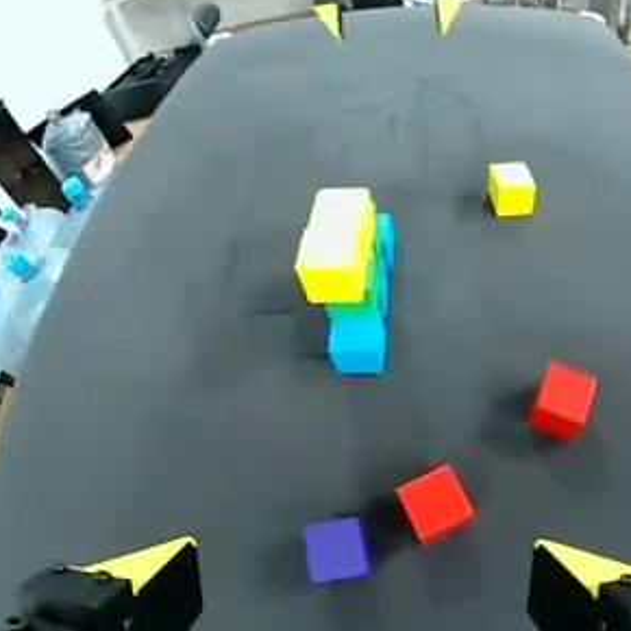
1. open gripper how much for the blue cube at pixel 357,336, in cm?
~3.4 centimeters.
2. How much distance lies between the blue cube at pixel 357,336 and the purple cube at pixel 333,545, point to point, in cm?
~12.1 centimeters.
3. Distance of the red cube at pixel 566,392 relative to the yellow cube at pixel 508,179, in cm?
~17.8 centimeters.
